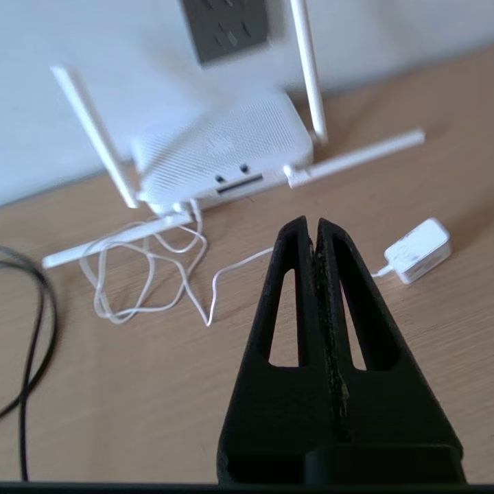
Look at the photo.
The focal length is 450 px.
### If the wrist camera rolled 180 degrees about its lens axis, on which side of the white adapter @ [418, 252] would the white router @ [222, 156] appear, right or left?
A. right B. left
A

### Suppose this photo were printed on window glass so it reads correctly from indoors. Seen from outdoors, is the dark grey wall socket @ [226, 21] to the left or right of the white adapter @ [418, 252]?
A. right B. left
A

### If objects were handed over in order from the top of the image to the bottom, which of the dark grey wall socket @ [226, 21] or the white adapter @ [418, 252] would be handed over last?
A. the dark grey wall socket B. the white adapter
B

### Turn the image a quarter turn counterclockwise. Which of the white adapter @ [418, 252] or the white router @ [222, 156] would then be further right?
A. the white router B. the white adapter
B

